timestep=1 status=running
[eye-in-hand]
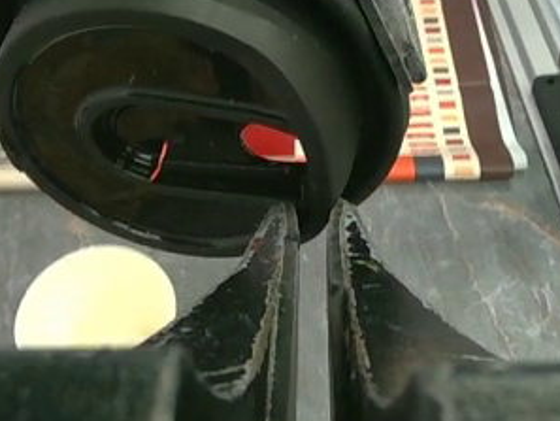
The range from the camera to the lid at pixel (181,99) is 0.128 m.
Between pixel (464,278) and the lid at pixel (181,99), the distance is 0.432 m.
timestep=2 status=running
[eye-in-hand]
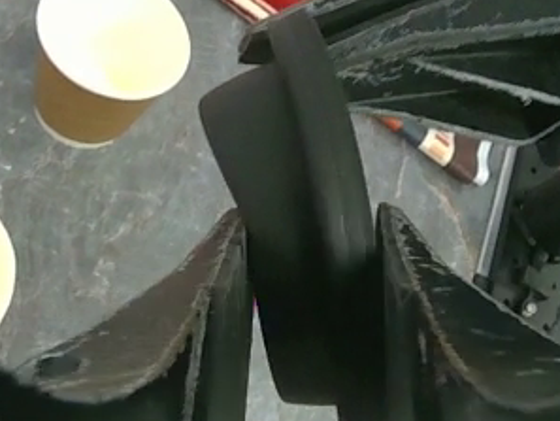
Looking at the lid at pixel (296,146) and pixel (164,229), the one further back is pixel (164,229).
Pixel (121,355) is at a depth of 0.080 m.
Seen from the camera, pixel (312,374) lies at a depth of 0.140 m.
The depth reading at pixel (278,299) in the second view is 0.137 m.
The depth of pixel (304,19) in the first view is 0.121 m.
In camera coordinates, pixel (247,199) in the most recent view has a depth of 0.136 m.
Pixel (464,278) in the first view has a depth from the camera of 0.528 m.
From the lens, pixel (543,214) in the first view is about 0.555 m away.
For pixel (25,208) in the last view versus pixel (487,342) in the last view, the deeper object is pixel (25,208) in the last view.
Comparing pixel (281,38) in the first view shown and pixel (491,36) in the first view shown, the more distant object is pixel (491,36) in the first view shown.
